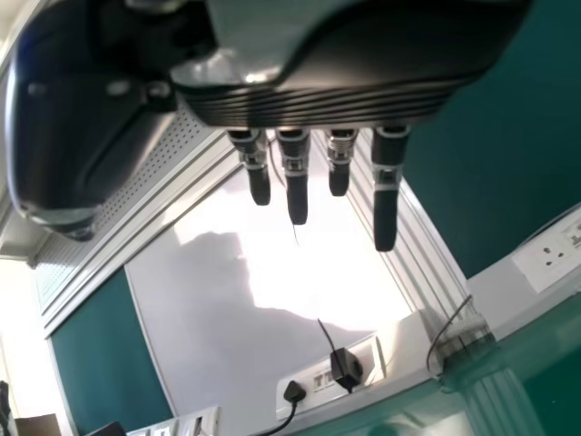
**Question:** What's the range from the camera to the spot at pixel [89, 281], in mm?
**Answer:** 946

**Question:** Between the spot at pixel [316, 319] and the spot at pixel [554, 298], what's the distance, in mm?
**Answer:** 425

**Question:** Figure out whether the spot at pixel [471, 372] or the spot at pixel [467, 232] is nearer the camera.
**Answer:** spot at pixel [471, 372]

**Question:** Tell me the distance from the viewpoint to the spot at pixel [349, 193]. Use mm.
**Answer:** 655

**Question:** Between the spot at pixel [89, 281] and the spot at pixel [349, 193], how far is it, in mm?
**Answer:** 866

